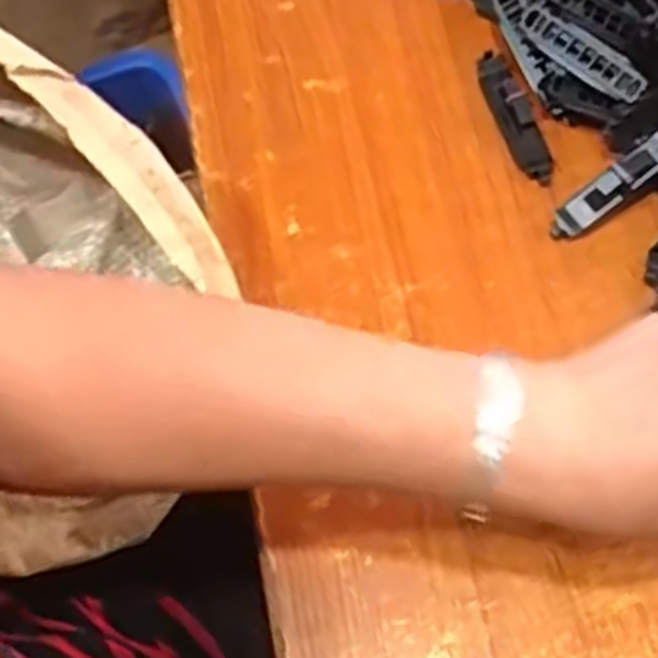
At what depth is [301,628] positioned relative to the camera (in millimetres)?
405

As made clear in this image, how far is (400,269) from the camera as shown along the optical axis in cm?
47.7

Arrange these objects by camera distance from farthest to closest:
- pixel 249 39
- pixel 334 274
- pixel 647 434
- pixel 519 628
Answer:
1. pixel 249 39
2. pixel 334 274
3. pixel 519 628
4. pixel 647 434

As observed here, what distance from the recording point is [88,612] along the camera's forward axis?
47.0 centimetres

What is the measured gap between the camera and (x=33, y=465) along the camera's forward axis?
323mm

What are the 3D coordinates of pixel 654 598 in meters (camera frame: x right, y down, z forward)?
(0.144, 0.119, 0.398)

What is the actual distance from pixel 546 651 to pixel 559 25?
31.6 centimetres

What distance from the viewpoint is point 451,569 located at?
411 millimetres

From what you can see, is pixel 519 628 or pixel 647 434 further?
pixel 519 628

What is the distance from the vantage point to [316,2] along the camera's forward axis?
557 millimetres

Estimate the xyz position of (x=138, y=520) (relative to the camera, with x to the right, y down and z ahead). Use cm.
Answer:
(-8.6, 9.0, 44.8)

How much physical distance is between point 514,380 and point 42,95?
0.214 meters

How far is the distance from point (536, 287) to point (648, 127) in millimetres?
103

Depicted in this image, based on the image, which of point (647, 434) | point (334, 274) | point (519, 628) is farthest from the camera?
point (334, 274)

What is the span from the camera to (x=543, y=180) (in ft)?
1.617

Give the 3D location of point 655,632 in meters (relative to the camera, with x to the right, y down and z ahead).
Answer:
(0.143, 0.133, 0.392)

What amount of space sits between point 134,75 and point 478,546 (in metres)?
0.629

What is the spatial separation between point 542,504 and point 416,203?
21.7 cm

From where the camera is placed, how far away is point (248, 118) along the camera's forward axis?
519 mm

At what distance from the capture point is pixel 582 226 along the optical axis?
1.567 ft

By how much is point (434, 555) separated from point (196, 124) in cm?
26.0

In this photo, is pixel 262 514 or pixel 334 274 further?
pixel 334 274
